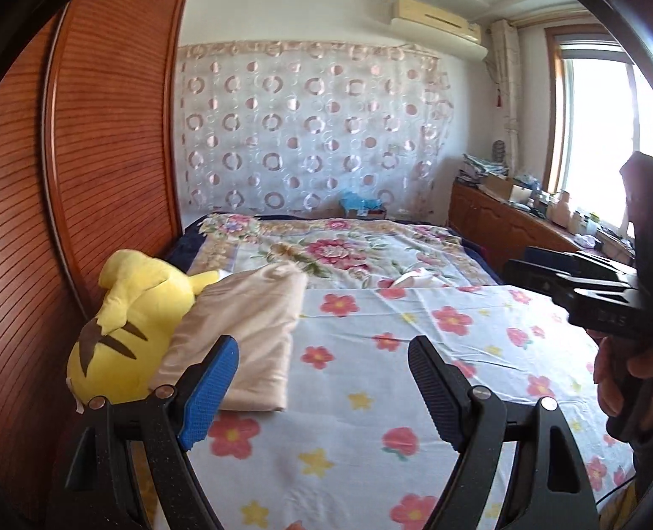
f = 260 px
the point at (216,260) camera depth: 898 mm.
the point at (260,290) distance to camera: 342 mm.
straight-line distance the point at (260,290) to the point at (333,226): 1049 mm.
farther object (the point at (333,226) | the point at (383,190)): The point at (383,190).
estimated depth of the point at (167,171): 926 mm.
